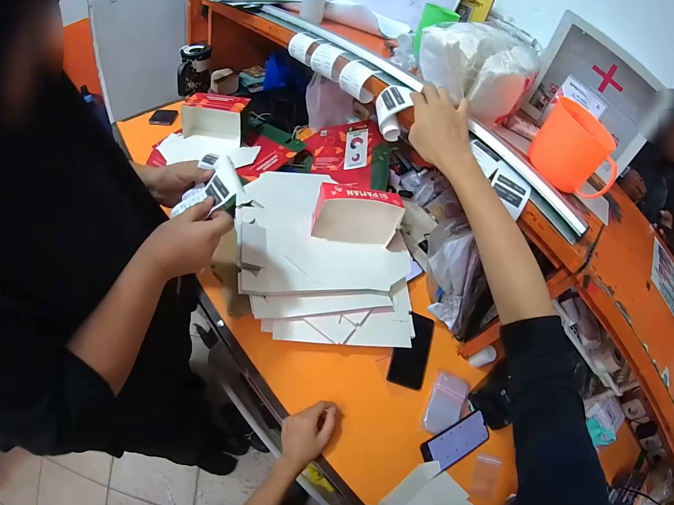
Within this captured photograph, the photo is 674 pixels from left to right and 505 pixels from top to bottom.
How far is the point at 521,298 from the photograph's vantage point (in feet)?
1.004

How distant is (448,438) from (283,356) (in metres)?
0.369

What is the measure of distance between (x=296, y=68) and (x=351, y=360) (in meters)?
1.005

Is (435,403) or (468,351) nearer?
(435,403)

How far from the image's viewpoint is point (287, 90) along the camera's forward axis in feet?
3.524

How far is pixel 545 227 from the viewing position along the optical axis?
1.305 ft

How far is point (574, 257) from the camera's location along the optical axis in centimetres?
37.2

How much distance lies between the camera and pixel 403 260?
76.0 centimetres

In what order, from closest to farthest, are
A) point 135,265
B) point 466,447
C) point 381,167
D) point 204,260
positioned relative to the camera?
point 135,265
point 204,260
point 466,447
point 381,167

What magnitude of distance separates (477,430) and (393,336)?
27.8 centimetres

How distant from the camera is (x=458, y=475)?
51.8 cm

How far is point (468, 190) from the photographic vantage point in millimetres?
372

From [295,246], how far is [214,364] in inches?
20.24

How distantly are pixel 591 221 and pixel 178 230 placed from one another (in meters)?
0.620

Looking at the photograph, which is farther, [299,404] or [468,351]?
[468,351]

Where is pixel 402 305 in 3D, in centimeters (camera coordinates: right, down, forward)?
(14.0, 11.3, 69.9)

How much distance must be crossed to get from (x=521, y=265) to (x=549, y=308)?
56 millimetres

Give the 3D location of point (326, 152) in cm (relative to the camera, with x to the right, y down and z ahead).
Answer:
(-2.9, -29.4, 94.1)

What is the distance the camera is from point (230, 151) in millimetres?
840

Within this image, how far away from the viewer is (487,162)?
1.423ft

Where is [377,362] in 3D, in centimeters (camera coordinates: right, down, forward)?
(8.2, 21.8, 63.7)

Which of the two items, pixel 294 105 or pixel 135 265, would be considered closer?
pixel 135 265

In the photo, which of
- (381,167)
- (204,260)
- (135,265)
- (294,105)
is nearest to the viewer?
(135,265)
